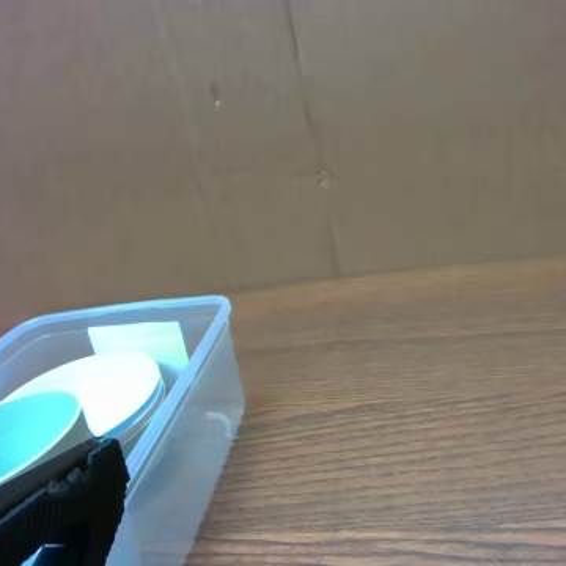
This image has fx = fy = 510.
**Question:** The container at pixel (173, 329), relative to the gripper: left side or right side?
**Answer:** Left

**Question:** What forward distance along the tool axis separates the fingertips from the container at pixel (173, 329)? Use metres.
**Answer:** 0.290 m

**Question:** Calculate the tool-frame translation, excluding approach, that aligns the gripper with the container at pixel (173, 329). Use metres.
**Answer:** Left 0.155 m, down 0.138 m

